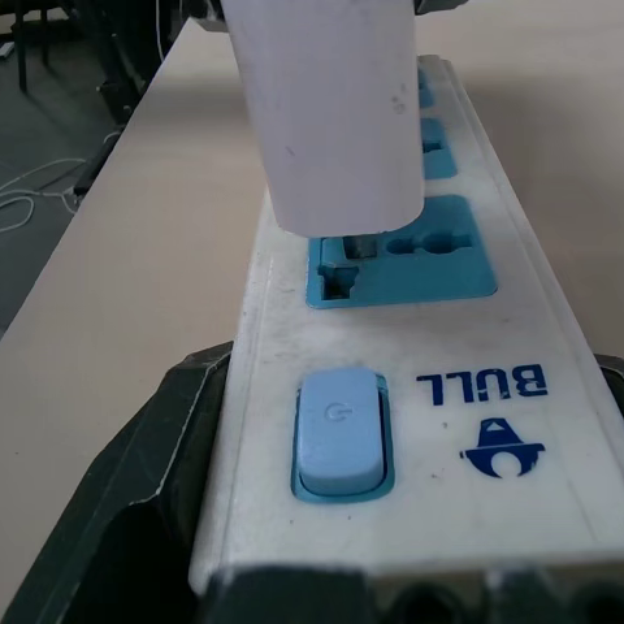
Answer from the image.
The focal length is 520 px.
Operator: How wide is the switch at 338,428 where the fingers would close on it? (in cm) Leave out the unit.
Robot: 1
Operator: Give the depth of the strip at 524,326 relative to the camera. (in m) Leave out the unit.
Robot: 0.08
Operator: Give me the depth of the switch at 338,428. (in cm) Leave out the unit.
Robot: 7
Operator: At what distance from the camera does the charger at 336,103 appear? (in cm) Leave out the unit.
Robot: 7
